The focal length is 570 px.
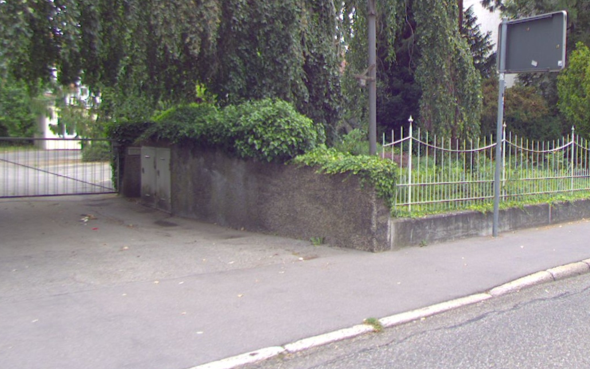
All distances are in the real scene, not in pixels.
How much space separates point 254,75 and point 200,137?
1330 millimetres

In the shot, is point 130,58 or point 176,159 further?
point 130,58

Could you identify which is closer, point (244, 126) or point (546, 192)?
point (244, 126)

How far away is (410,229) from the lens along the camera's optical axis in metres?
7.64

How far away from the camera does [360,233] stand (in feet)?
24.5

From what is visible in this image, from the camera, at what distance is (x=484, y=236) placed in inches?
325

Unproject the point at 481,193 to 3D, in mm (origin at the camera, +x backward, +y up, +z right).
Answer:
(-10320, -171, 3473)

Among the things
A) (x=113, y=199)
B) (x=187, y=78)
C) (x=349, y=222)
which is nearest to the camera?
(x=349, y=222)

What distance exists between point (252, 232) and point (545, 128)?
51.4ft

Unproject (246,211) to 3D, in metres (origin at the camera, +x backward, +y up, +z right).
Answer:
(-9.06, -0.40, -0.74)

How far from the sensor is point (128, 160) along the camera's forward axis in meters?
12.9

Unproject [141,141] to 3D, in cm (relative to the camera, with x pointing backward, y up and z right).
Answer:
(-1178, 83, -305)

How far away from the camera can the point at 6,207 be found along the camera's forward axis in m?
10.8

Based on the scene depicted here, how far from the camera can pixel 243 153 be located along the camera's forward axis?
27.9 ft

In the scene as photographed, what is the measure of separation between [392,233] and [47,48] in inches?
316

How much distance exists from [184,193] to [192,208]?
31 cm

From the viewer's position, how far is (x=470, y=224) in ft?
27.4

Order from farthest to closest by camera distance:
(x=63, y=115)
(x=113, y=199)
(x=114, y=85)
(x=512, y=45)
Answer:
(x=63, y=115)
(x=114, y=85)
(x=113, y=199)
(x=512, y=45)

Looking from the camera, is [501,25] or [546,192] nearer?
[501,25]

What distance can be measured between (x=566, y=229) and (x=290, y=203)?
4.55 m

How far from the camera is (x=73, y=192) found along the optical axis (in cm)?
1395

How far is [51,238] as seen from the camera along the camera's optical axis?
777 cm

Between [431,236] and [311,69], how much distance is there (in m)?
4.24
